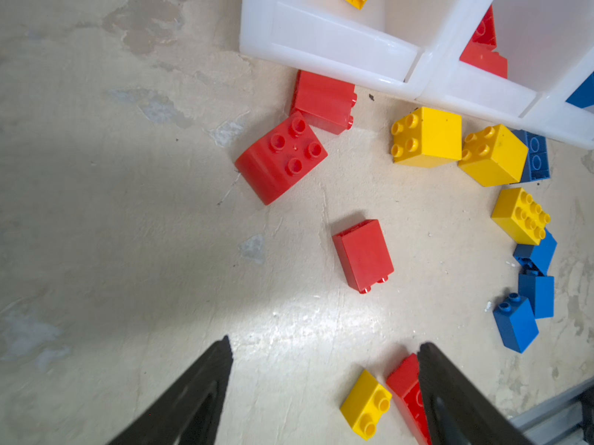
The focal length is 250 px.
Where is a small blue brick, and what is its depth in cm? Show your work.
Location: (537, 286)
Edge pixels: (519, 294), (554, 294)
Apparent size = 554 - 519 = 35 px
True size ≈ 3.4 cm
Distance = focal length × true size / apparent size = 250 × 3.4 / 35 = 24.3 cm
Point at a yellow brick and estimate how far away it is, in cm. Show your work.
Location: (428, 132)
Edge pixels: (393, 137), (460, 137)
Apparent size = 460 - 393 = 67 px
True size ≈ 4.8 cm
Distance = focal length × true size / apparent size = 250 × 4.8 / 67 = 17.9 cm
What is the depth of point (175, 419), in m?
0.06
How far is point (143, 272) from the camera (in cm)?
13.6
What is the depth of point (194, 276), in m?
0.14
